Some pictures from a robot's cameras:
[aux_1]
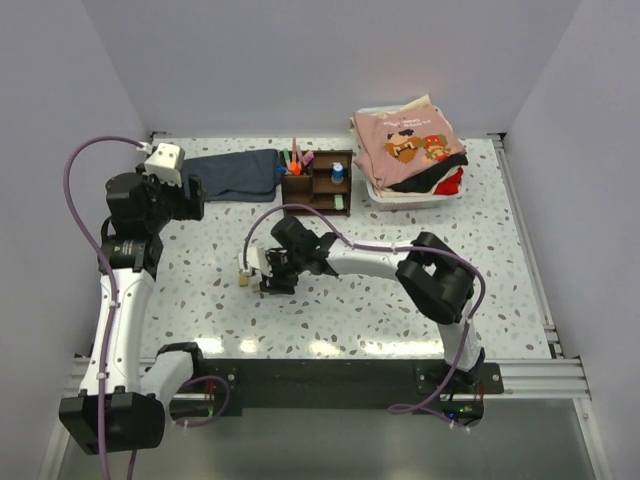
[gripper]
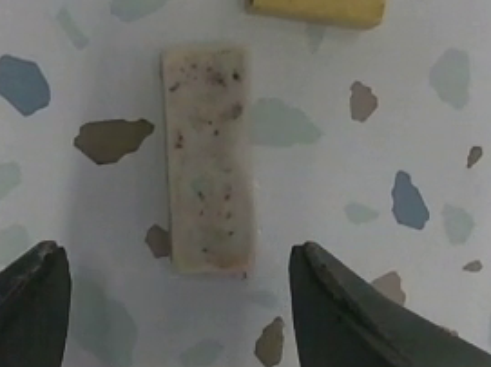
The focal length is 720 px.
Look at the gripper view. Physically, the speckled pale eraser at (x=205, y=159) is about 0.054 metres in length.
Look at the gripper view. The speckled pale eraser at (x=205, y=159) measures 0.020 metres across.
